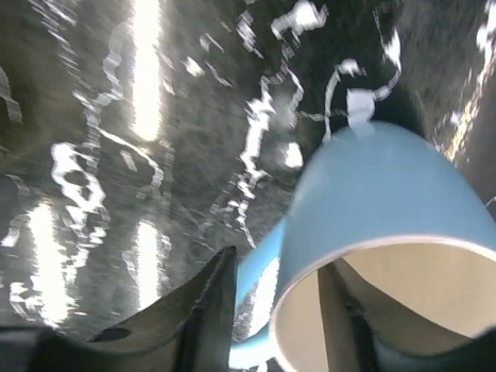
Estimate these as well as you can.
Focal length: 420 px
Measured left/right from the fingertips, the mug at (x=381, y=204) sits 3.0 cm to the right.
